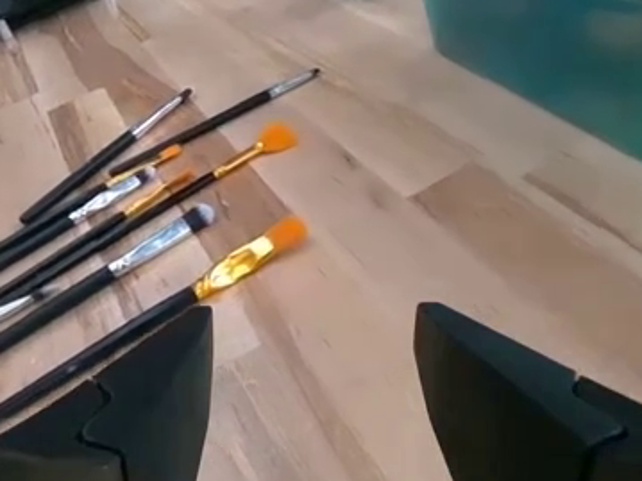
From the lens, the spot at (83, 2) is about 0.559 m away.
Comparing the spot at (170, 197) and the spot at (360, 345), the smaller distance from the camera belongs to the spot at (360, 345).
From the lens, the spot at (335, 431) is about 0.187 m away.
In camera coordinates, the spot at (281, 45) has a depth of 0.395 m.
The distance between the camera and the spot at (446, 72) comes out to 0.328 m.
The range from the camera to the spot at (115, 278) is 0.256 m.
